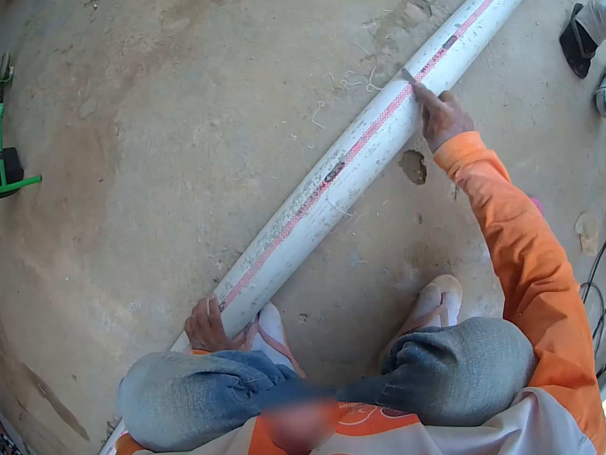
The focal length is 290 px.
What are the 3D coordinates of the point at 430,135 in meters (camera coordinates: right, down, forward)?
(0.173, -0.126, 0.355)

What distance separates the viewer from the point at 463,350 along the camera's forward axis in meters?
0.183

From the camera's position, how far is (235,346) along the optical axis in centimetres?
51.4

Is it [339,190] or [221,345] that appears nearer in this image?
[339,190]

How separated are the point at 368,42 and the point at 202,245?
526 mm

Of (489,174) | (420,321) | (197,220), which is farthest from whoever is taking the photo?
(197,220)

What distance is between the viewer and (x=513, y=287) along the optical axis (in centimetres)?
26.6

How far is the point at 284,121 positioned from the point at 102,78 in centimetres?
52.5

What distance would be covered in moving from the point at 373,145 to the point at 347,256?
21.0 centimetres

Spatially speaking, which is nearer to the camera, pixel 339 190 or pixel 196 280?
pixel 339 190

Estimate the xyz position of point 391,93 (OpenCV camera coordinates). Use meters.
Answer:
(0.136, -0.209, 0.404)

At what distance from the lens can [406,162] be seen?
49.6cm

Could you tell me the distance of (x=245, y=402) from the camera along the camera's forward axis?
0.867ft

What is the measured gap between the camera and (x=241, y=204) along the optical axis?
544 millimetres

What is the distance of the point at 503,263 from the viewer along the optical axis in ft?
0.928

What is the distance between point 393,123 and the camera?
40.4cm

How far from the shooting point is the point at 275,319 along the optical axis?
0.546m

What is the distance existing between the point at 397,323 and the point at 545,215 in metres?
0.400

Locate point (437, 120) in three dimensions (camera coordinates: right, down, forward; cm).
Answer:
(17.8, -14.2, 33.8)

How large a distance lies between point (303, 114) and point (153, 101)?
13.37 inches

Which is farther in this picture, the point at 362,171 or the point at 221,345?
the point at 221,345

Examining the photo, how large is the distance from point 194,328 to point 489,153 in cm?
55.2

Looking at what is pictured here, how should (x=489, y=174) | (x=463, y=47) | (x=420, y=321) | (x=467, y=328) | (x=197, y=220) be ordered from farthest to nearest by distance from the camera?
(x=197, y=220), (x=420, y=321), (x=463, y=47), (x=489, y=174), (x=467, y=328)
